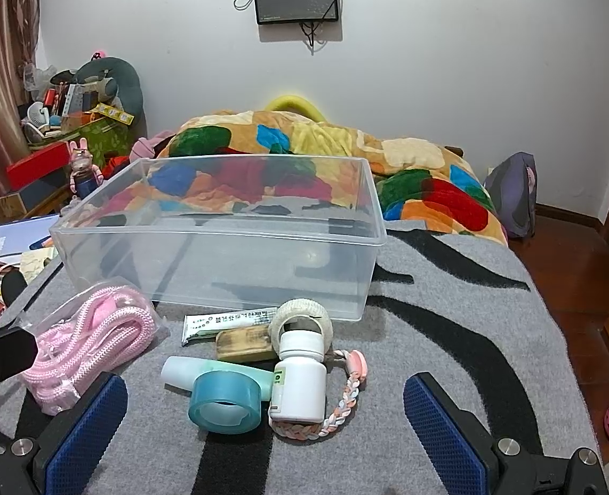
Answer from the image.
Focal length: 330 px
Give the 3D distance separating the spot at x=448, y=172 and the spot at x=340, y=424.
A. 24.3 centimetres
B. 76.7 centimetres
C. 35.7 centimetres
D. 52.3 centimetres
B
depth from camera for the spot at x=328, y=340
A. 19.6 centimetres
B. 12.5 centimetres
A
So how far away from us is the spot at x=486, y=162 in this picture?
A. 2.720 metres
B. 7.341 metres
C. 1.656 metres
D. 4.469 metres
C
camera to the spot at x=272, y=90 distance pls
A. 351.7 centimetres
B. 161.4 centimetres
B
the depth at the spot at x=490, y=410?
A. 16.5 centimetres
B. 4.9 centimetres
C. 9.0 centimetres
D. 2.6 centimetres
A
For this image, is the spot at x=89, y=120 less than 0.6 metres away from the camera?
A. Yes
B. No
B
